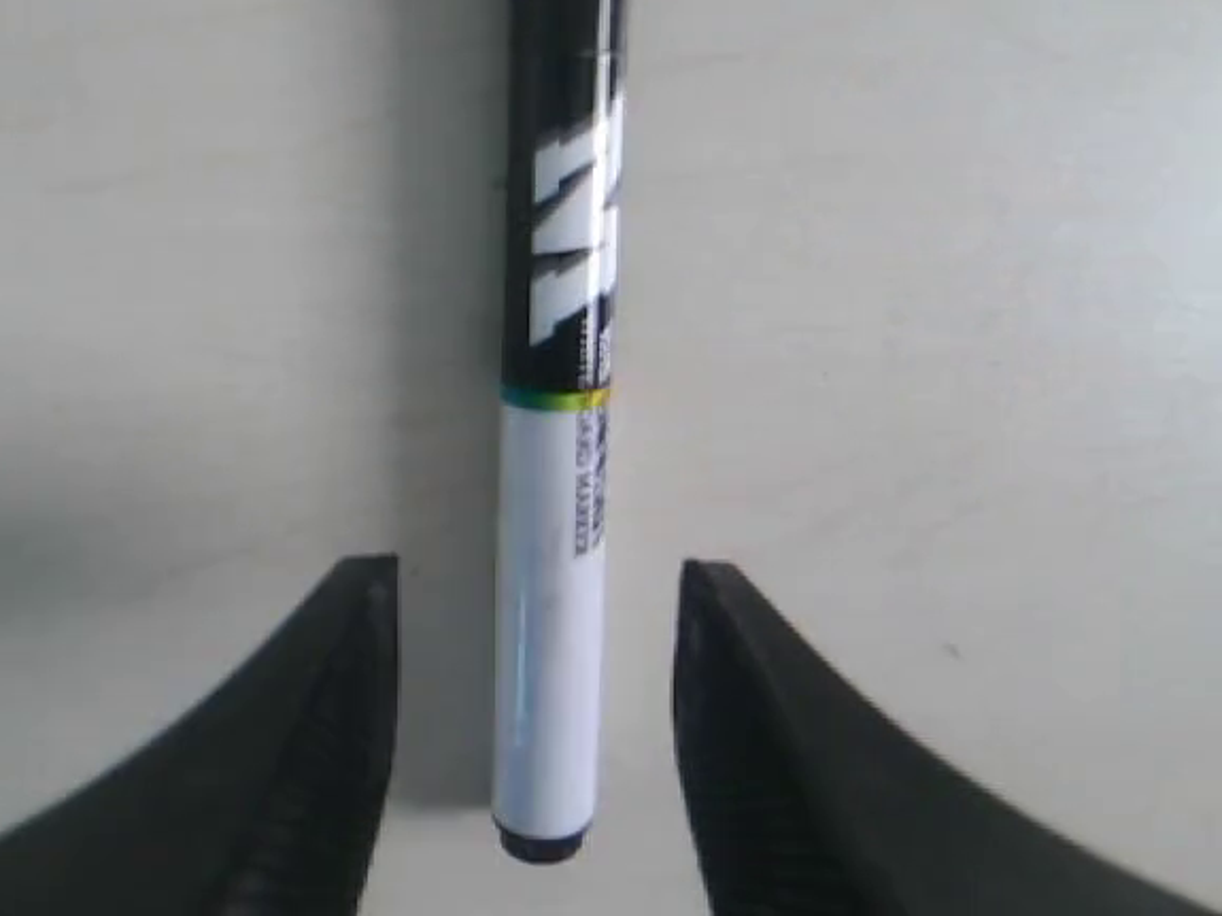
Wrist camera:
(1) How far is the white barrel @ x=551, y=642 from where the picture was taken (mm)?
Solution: 140 mm
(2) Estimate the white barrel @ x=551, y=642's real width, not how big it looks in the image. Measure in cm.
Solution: 1.4 cm
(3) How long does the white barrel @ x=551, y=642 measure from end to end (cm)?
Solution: 6.1 cm
